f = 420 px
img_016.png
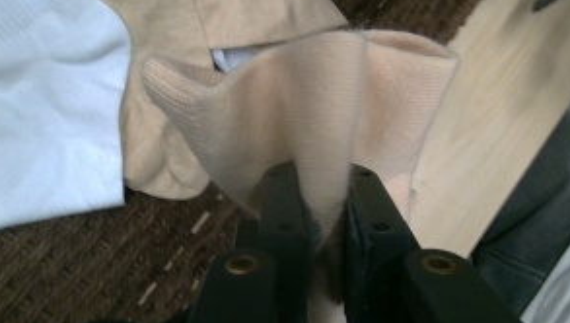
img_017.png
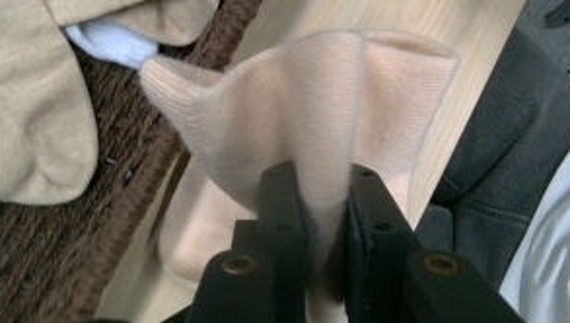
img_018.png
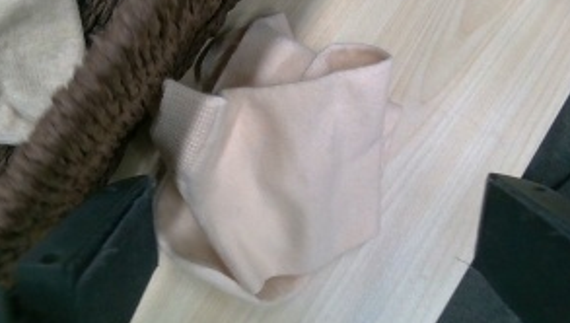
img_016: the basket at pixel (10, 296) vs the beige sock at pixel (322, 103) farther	basket
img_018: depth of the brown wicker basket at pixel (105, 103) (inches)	3
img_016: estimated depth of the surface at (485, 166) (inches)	13
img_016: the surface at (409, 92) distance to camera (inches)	4
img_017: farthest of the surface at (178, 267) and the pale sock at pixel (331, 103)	surface at (178, 267)
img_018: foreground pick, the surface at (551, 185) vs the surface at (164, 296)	surface at (164, 296)
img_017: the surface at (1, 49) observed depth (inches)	8
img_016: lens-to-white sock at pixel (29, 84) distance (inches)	9
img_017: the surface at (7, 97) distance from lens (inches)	8
